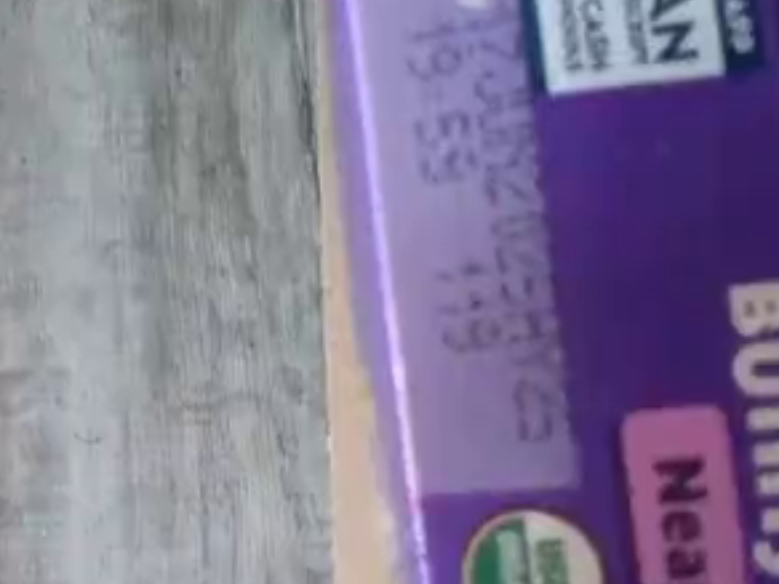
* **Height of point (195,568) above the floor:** 0.0 centimetres
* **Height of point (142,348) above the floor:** 0.0 centimetres
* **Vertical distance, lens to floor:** 39.0 centimetres
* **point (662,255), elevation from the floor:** 27.4 centimetres
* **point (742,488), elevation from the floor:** 27.5 centimetres
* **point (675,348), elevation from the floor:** 27.4 centimetres
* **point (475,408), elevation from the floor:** 27.3 centimetres
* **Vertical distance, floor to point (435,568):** 27.2 centimetres
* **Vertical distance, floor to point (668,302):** 27.4 centimetres
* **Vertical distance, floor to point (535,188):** 27.4 centimetres
